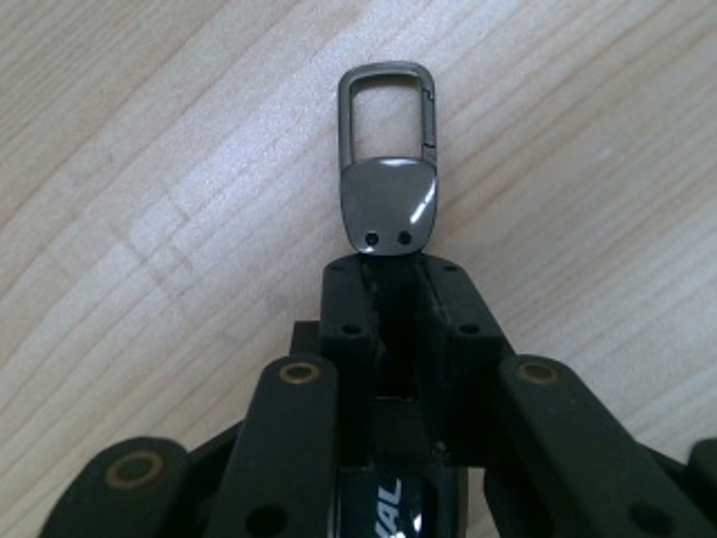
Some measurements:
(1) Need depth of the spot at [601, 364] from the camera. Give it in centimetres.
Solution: About 12.3 cm
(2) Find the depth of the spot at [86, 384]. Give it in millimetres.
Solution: About 127 mm
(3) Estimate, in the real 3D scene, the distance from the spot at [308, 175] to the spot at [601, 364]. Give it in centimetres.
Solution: About 8.6 cm
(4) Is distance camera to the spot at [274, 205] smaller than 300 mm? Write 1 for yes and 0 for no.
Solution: 1
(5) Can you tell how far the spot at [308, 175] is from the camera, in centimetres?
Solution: About 11.6 cm
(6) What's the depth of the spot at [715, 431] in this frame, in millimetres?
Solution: About 126 mm
